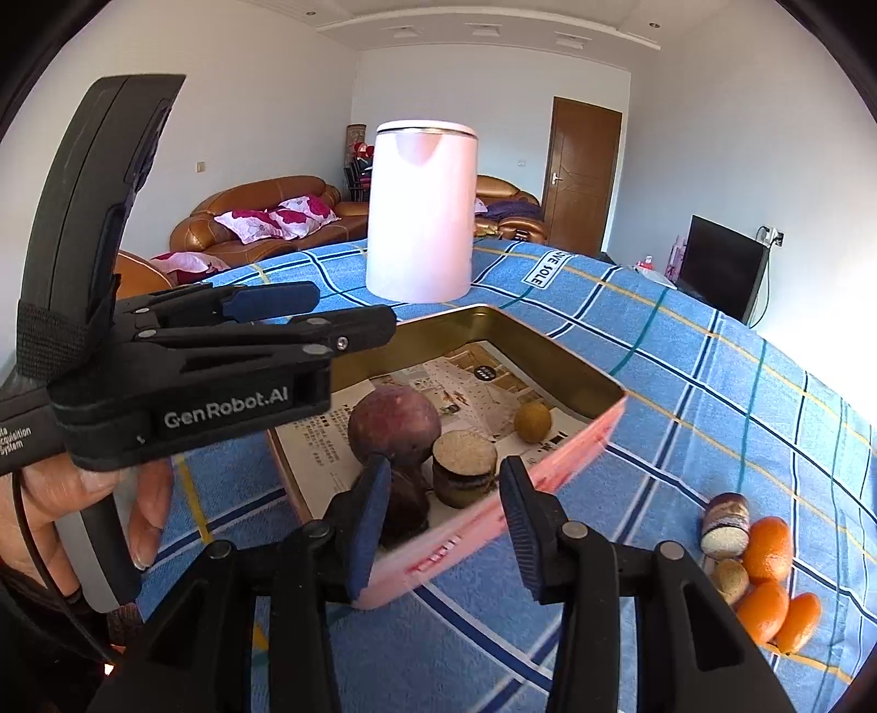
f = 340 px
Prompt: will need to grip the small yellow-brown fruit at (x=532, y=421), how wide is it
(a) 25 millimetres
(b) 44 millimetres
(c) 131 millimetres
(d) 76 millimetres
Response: (a)

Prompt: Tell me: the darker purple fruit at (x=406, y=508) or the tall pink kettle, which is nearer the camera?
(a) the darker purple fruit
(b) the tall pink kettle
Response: (a)

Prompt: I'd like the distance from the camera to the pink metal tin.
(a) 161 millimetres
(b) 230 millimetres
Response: (a)

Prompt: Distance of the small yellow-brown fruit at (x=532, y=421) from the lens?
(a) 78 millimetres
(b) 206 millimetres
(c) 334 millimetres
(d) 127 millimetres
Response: (b)

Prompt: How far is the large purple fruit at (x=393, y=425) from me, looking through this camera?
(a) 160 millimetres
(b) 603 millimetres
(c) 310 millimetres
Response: (a)

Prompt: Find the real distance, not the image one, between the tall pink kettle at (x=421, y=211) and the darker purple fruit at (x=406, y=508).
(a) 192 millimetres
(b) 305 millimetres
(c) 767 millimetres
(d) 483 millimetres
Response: (b)

